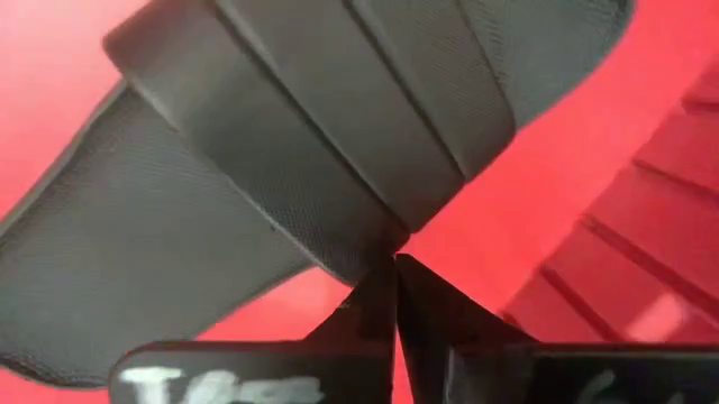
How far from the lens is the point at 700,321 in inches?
4.95

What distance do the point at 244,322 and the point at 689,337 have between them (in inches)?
7.00

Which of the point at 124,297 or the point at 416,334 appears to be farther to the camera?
the point at 124,297

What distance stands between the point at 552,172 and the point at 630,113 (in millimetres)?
41

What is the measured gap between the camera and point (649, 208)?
0.513 ft

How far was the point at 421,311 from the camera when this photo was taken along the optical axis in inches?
2.91

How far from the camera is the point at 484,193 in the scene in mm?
173

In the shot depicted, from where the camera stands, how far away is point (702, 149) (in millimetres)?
148

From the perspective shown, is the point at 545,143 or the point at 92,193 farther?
the point at 545,143

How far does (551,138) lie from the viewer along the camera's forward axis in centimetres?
16.3

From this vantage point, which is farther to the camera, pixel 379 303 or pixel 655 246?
pixel 655 246

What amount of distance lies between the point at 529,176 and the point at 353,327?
0.139 m

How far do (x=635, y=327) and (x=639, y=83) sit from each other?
0.336 feet

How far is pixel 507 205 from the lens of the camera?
17.7 centimetres

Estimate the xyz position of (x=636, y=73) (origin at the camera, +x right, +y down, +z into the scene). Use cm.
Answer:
(11.8, -5.6, 15.4)

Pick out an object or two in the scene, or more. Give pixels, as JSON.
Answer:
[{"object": "ribbed strap", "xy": [371, 124]}]

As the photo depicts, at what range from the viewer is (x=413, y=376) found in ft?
0.272

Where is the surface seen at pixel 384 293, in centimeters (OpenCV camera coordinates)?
(0.5, 1.9, 7.7)
